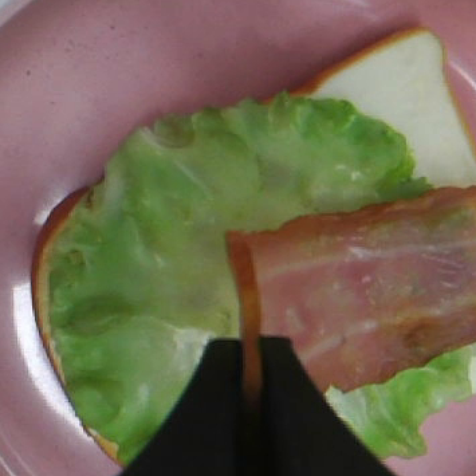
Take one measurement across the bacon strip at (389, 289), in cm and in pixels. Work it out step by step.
Physical size ≈ 4.1 cm
Endpoints: (369, 207), (409, 367)
Size in the image = √((409 - 369)² + (367 - 207)²) = 165 px
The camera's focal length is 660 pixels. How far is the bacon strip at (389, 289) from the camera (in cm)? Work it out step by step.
Distance from the camera = focal length · physical size / size in the image = 660 · 4.1 / 165 = 16.4 cm
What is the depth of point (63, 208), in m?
0.18
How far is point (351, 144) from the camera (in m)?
0.18
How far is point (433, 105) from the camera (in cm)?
18.3
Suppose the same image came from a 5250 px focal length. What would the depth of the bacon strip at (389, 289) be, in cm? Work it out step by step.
Distance from the camera = focal length · physical size / size in the image = 5250 · 4.1 / 165 = 130.5 cm
